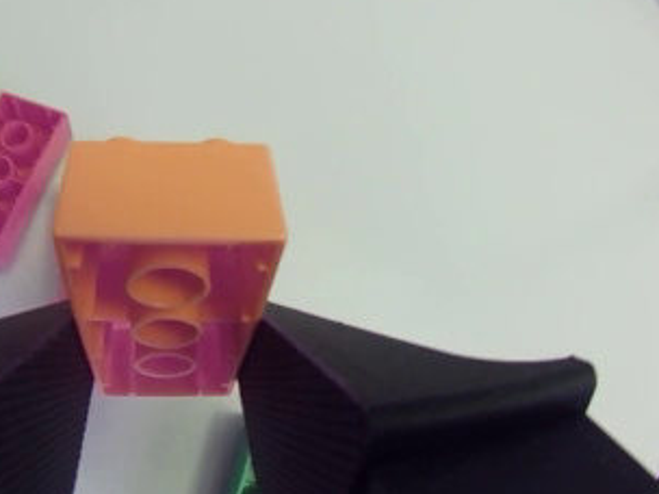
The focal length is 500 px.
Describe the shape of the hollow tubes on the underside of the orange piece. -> They are round, like short open cylinders.
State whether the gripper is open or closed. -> Closed on an object
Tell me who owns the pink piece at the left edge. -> I can't tell from the photo who owns the pink piece.
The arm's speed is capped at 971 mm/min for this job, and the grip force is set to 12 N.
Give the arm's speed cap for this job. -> 971 mm/min
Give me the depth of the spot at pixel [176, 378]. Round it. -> 10 cm
